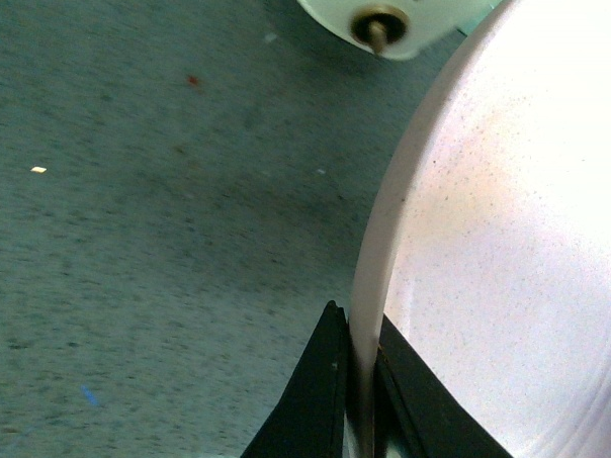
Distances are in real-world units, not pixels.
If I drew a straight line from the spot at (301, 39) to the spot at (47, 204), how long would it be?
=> 19.5 centimeters
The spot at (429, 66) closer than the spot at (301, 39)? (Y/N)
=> N
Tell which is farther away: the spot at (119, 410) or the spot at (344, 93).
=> The spot at (344, 93)
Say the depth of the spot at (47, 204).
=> 19.5 centimeters
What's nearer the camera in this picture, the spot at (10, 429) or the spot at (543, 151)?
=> The spot at (543, 151)
